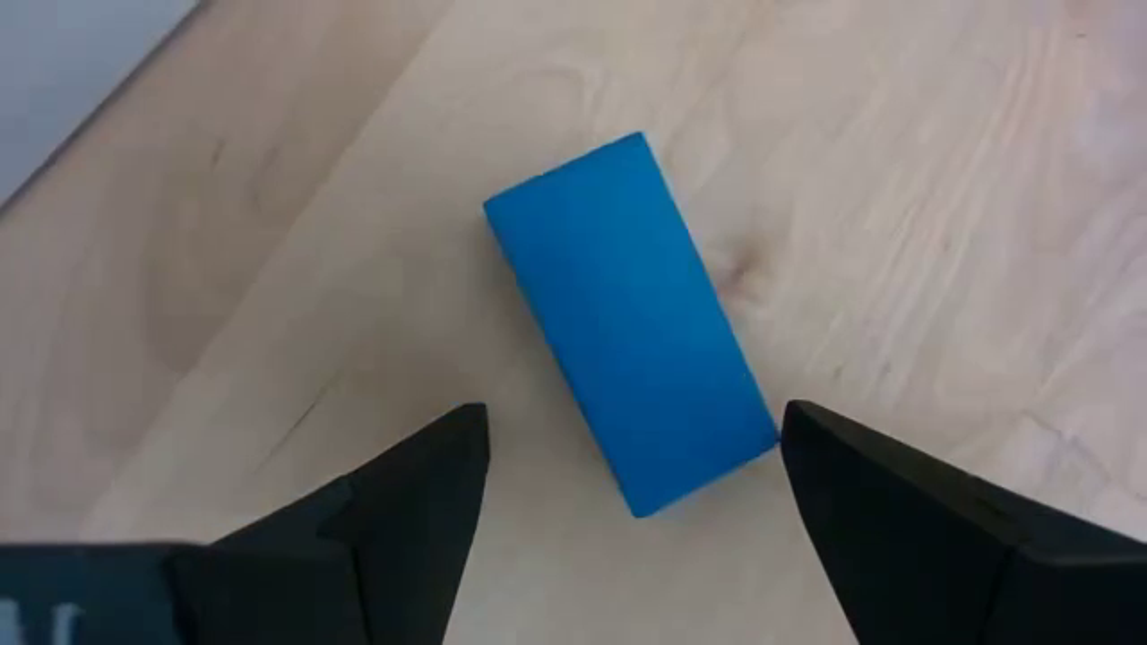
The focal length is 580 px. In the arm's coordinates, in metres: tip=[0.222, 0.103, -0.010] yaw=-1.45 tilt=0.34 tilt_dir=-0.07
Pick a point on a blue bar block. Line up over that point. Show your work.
Blue bar block: at (626, 323)
Spot straight below the gripper: (630, 424)
Offset right in the picture ≈ -0.003 m
Offset up in the picture ≈ 0.019 m
Picture right, in the arm's axes = (cos(yaw), sin(yaw)) = (cos(-1.45), sin(-1.45)) = (0.121, -0.993)
Picture up, in the arm's axes = (-sin(yaw), cos(yaw)) = (0.993, 0.121)
Move = offset right × picture right + offset up × picture up = -0.003 × (0.121, -0.993) + 0.019 × (0.993, 0.121) = (0.019, 0.005) m
New position = tip + move = (0.222, 0.103) + (0.019, 0.005) = (0.241, 0.108) m
Distance to move = √(0.019² + 0.005²) = 0.01965 m
Already lined up (within 0.02 m)? 0.01965 < 0.02, so yes
